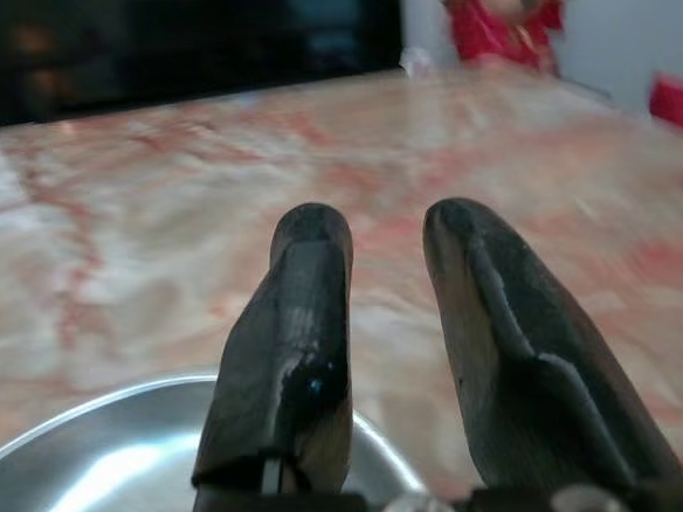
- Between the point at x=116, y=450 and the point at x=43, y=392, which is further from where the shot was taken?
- The point at x=43, y=392 lies farther out.
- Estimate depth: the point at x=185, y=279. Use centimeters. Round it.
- Looks like 33 centimetres.
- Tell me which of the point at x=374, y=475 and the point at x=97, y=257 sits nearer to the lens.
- It looks like the point at x=374, y=475 is nearer.
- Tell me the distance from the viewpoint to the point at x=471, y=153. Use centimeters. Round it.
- That's 48 centimetres.
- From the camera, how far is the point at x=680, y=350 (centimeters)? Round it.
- The camera is 23 centimetres from the point at x=680, y=350.
